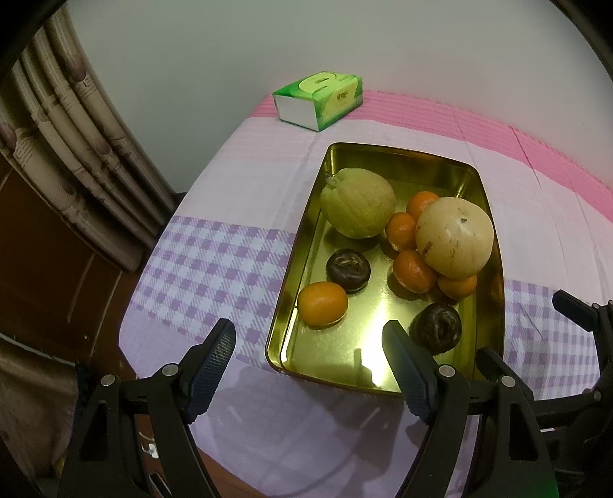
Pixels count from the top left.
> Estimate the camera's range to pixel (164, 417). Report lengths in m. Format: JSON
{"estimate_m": 0.048}
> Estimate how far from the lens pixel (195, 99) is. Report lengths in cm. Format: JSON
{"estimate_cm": 51.8}
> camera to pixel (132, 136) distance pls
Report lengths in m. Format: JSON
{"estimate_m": 0.684}
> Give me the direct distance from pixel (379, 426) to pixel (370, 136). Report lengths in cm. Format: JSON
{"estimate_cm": 37.5}
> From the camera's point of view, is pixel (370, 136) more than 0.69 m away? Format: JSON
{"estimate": false}
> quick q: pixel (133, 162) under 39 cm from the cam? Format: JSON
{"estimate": false}
